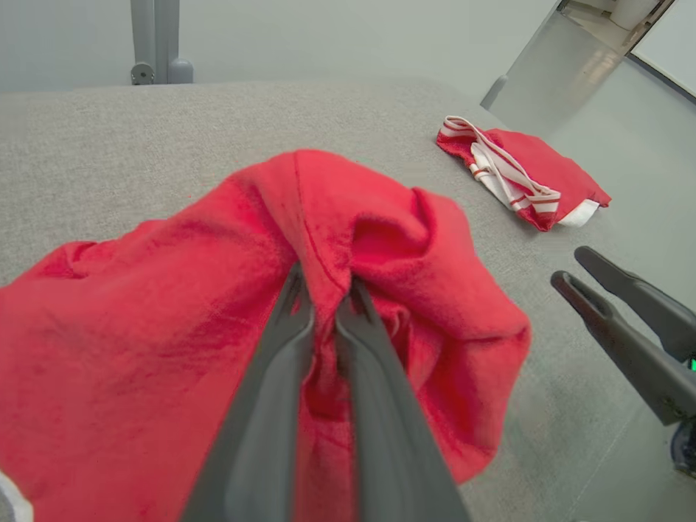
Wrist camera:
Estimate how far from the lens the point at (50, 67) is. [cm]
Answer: 46.6
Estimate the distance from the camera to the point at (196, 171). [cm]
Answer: 26.6
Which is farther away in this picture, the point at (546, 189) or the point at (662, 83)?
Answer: point at (662, 83)
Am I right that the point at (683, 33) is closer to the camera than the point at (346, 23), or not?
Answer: No.
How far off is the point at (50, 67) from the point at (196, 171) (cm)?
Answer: 43.8
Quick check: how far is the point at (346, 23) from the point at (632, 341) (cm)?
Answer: 74.9
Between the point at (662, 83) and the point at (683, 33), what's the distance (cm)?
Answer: 41.3
